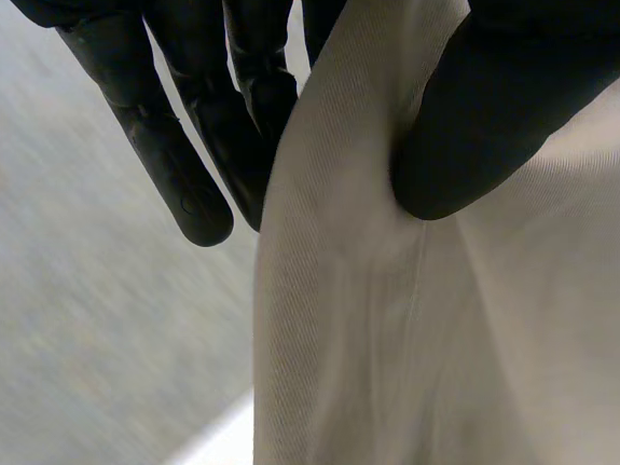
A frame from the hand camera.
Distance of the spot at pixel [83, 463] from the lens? The depth of the spot at pixel [83, 463] is 50.2 centimetres.
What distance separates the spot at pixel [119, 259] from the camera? The distance from the camera to the spot at pixel [119, 259] is 52.5 centimetres.
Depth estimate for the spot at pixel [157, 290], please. Measured from the camera, the spot at pixel [157, 290] is 54.0 centimetres away.
